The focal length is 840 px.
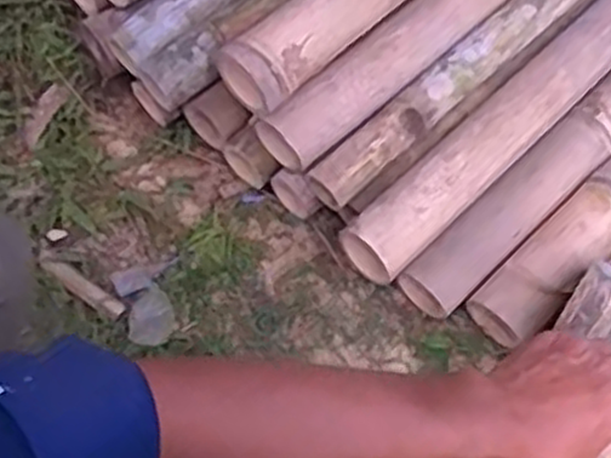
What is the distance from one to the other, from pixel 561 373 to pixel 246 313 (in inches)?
14.65

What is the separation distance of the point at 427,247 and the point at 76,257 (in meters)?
0.335

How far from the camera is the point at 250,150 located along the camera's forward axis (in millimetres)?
809

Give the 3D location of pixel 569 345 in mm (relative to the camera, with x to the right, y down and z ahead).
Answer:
(167, 74, 521)

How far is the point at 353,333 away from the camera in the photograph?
2.622ft

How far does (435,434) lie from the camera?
0.433m

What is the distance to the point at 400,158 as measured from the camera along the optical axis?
813 mm

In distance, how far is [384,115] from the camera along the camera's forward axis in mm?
791

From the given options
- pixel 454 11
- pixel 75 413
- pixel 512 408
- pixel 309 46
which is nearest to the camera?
pixel 75 413

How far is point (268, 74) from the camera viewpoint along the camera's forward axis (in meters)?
0.737

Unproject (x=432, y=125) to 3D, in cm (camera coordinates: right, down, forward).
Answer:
(12.3, -10.0, 81.2)

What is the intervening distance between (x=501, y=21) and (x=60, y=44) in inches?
18.22

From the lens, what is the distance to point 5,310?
427mm

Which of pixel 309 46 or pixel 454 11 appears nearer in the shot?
pixel 309 46

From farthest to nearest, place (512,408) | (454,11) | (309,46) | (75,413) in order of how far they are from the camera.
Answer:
(454,11) > (309,46) > (512,408) > (75,413)

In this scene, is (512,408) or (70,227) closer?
(512,408)

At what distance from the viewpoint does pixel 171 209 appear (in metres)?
0.866

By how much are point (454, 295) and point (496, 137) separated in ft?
0.502

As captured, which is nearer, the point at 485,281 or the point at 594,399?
the point at 594,399

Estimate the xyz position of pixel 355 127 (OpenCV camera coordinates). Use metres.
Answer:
(0.047, -0.094, 0.789)

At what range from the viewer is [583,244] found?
0.765m

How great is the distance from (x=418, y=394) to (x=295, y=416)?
0.250 feet

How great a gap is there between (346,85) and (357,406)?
0.427 metres
